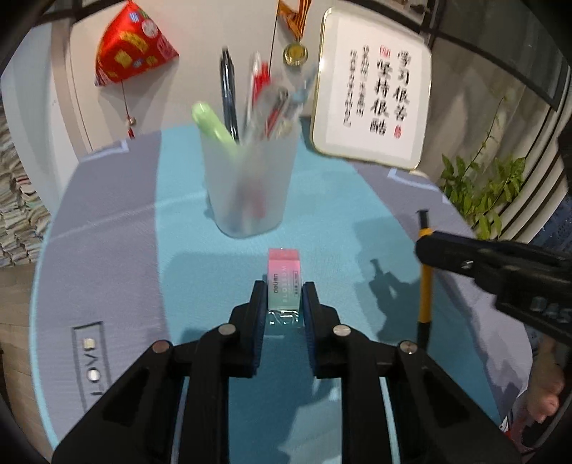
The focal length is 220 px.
**Question:** The surface at (437,282) and the surface at (204,81): distance? (in inches) Tell me briefly.
**Answer:** My estimate is 23.6in.

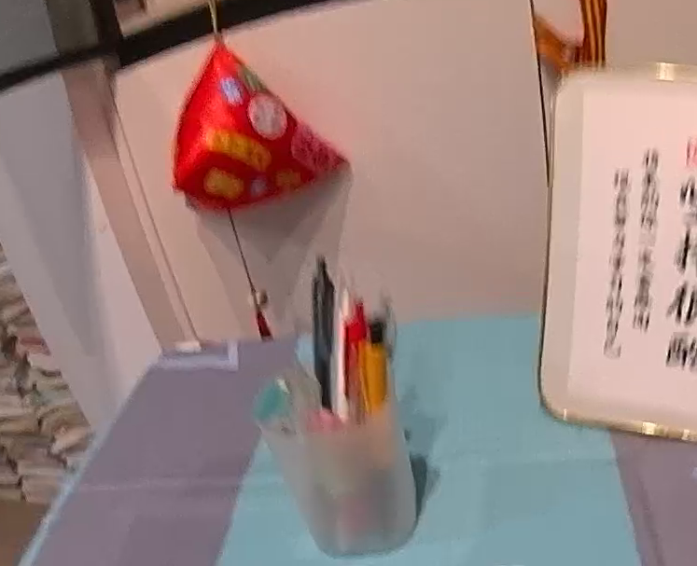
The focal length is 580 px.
**Question:** The surface at (452,347) and the surface at (517,521): distance? (in inches) Tell me briefly.
**Answer:** My estimate is 7.8in.

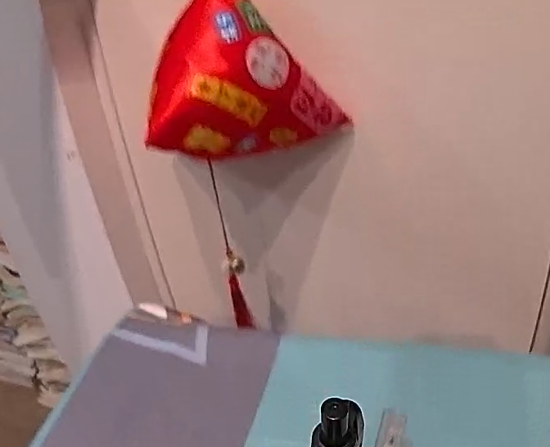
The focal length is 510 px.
**Question:** The surface at (200,33) and the surface at (366,196): distance? (in inches) Tell me briefly.
**Answer:** My estimate is 10.0in.

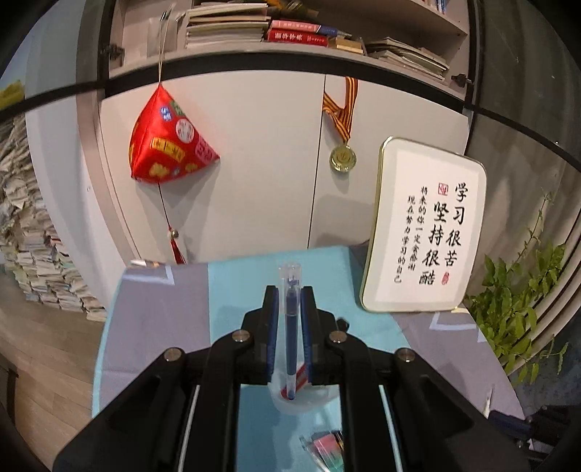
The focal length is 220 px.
**Question:** The surface at (270,264) and the surface at (211,326): distance? (in inches) Tell me briefly.
**Answer:** My estimate is 5.6in.

